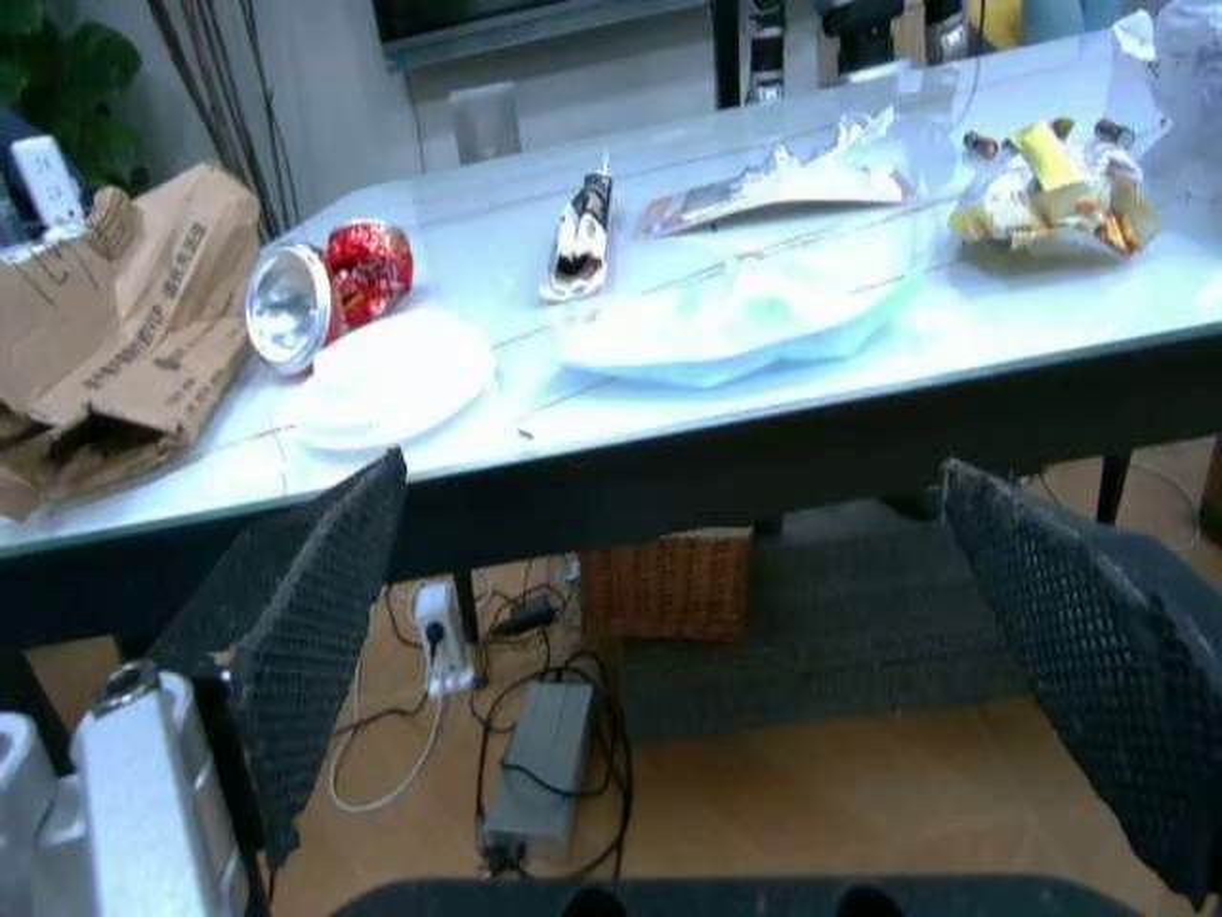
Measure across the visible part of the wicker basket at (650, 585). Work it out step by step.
Actual size ≈ 29.5 cm
Opposite edges: (581, 585), (747, 585)
Apparent size = 747 − 581 = 166 px
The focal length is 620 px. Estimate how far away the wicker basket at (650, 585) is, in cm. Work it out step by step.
Distance = focal length × actual size ÷ apparent size = 620 × 29.5 ÷ 166 = 110.2 cm
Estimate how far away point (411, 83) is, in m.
2.437
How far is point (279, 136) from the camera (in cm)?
240.4
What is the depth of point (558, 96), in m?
2.463
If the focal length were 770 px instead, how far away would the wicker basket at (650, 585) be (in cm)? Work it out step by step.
Distance = focal length × actual size ÷ apparent size = 770 × 29.5 ÷ 166 = 136.8 cm
